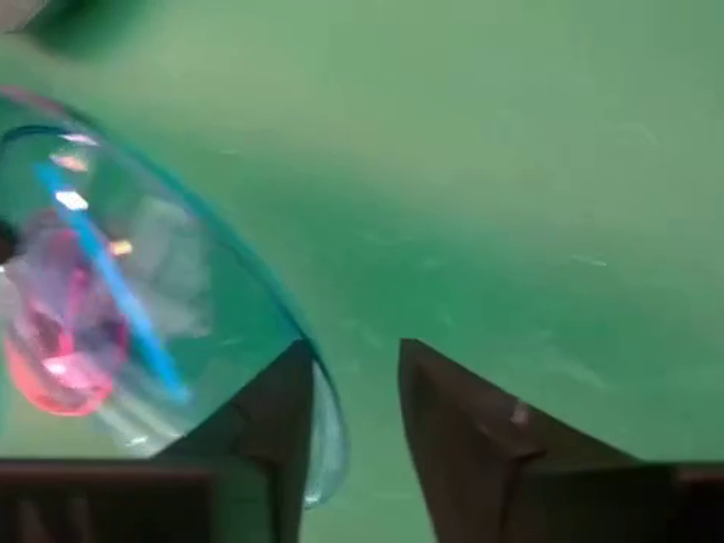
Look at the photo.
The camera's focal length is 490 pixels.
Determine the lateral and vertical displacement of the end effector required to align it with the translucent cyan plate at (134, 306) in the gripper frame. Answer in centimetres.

left 13; down 8

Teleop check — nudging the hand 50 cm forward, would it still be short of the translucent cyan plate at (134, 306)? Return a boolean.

False

